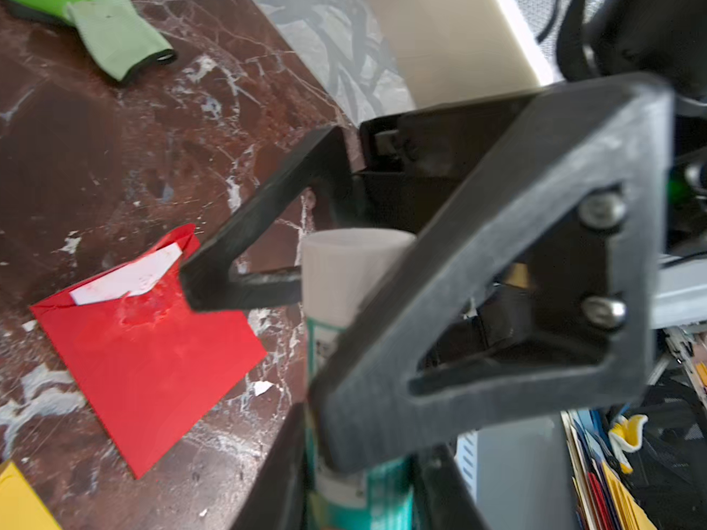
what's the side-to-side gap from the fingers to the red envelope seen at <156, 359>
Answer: 5.3 inches to the left
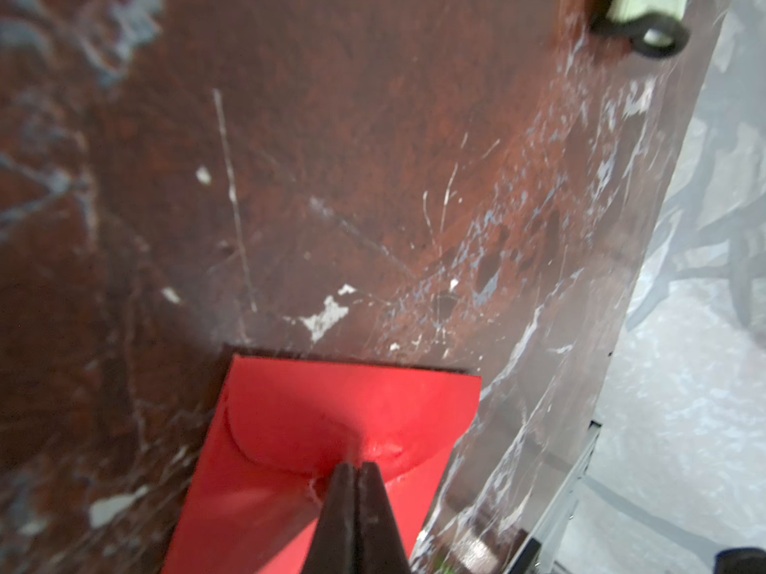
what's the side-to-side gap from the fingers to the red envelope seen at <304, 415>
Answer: 0.5 inches to the left
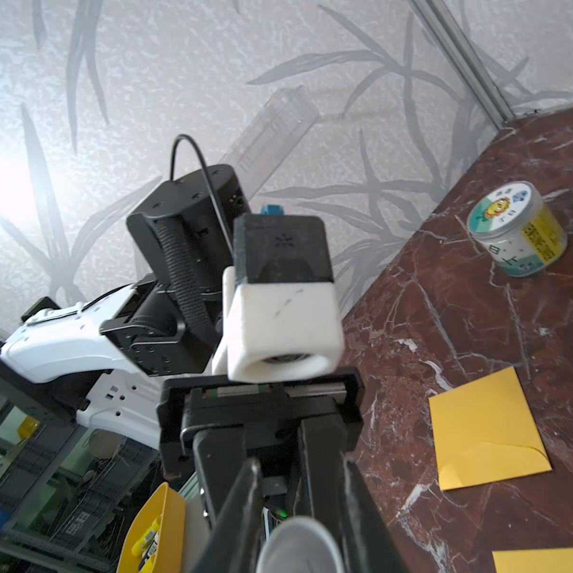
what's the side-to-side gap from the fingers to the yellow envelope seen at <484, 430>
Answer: 8.0 inches to the right
